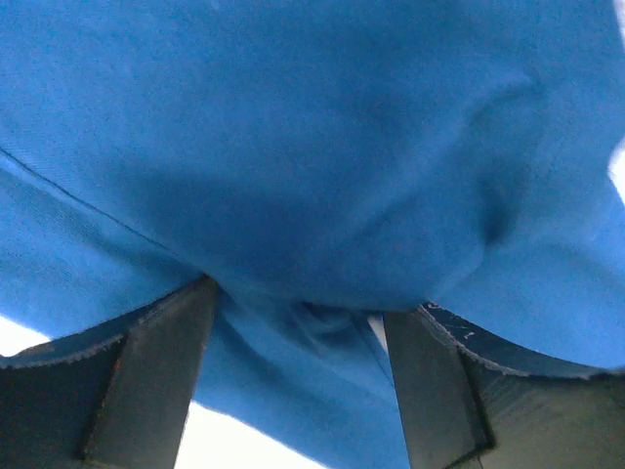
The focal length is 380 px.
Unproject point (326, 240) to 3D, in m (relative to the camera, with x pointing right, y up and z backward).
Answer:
(0.005, -0.001, -0.133)

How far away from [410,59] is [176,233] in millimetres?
94

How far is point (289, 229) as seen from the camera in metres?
0.131

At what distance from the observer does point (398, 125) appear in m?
0.122

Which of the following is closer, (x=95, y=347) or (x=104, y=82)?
(x=95, y=347)

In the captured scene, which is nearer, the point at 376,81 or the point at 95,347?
the point at 95,347

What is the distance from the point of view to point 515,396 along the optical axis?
5.2 cm

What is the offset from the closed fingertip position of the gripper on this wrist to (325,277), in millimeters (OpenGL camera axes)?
(11, 3, 12)

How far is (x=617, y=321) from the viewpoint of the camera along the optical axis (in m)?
0.162

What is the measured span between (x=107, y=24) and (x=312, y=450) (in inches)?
7.16

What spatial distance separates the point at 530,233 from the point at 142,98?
14.2 cm

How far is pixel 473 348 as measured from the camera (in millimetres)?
80

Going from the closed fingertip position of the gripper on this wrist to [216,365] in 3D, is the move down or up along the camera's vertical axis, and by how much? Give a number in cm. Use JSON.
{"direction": "down", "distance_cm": 3.5}

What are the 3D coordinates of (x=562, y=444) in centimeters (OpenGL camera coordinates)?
(3.2, -2.6, -4.8)

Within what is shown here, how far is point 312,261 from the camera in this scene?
134mm

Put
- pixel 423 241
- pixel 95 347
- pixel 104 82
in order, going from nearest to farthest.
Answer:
pixel 95 347 → pixel 104 82 → pixel 423 241

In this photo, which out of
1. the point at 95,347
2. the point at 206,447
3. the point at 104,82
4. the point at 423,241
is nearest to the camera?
the point at 95,347

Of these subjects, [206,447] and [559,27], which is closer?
[559,27]

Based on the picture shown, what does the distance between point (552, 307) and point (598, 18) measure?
0.348 ft

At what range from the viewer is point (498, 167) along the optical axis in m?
0.133

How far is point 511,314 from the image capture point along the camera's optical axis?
157mm

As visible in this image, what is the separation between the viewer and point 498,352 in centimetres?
7.7

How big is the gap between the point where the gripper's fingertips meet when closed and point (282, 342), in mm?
26

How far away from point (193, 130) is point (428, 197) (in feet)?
0.266

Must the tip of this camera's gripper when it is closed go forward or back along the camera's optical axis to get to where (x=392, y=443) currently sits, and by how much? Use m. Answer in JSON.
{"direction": "forward", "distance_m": 0.031}

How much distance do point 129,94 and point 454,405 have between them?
12.0cm

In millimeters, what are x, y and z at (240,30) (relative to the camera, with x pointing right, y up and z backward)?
(-21, 60, -111)
